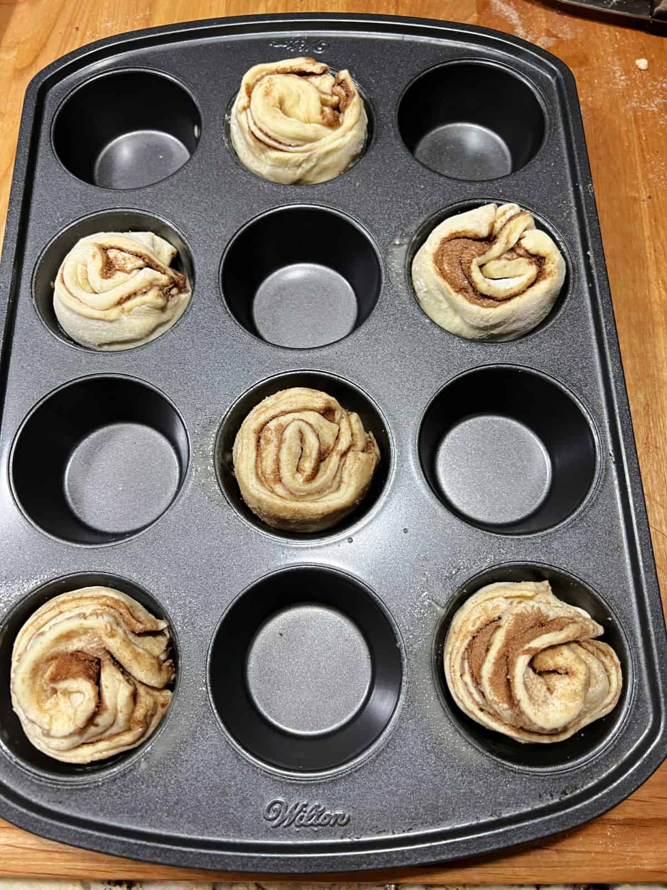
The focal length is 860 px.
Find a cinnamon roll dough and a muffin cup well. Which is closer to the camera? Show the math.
Cinnamon roll dough: pixel (529, 663), depth ≈ 27.9 cm
Muffin cup well: pixel (304, 670), depth ≈ 31.9 cm
Depths: 27.9 < 31.9
Closer: cinnamon roll dough
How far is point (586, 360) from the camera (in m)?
0.321
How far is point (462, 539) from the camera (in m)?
0.302
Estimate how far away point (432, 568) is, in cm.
29.9
